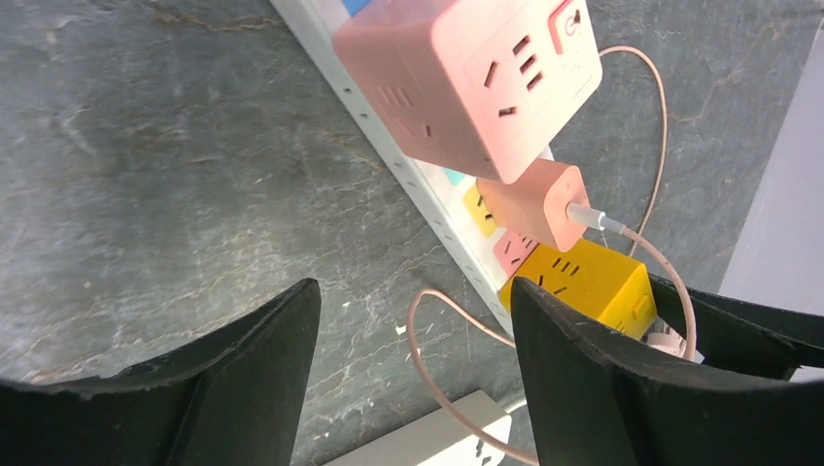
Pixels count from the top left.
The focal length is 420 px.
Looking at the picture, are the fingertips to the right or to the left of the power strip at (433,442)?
left
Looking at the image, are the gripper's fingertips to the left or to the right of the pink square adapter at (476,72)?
left
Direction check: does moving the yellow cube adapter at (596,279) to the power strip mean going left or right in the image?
left
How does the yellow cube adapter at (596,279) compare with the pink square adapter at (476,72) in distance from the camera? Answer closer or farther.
farther
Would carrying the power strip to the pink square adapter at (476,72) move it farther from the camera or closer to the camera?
closer
